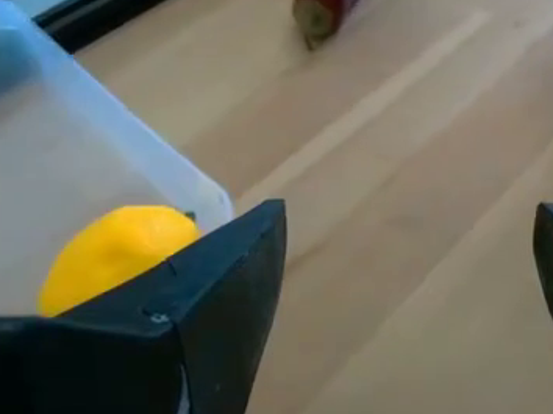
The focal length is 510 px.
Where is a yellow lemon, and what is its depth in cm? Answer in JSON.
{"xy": [138, 235], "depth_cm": 19.4}
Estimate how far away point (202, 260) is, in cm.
7.8
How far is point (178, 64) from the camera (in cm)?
30.1
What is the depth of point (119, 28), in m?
0.313
